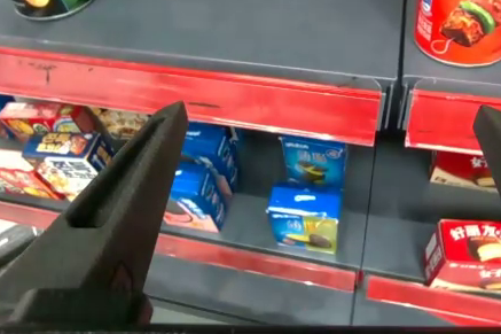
### If the camera wanted to lean toward the red box located at column 475, row 258, which way would it lean, right or left?
a) left b) right
b

### Using clock directions with 12 straight ahead, is the red box located at column 475, row 258 nearer 9 o'clock or 3 o'clock for someone in front of the camera facing it?
a) 9 o'clock b) 3 o'clock
a

